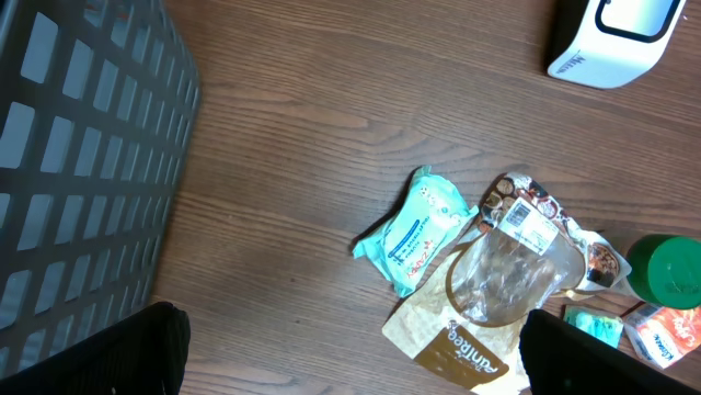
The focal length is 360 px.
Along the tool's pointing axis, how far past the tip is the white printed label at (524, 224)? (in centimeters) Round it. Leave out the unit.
24
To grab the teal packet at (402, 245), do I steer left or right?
right
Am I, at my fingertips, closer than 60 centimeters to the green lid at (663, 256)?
Yes
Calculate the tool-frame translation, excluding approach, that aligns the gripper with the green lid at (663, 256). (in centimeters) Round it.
right by 28, then down by 11
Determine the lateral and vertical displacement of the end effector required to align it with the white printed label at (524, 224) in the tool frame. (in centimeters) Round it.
right by 17, then down by 11
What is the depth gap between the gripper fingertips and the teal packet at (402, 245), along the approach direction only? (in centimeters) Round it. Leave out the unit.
23
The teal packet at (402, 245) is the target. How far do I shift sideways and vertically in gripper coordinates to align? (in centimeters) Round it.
right by 5, then down by 12
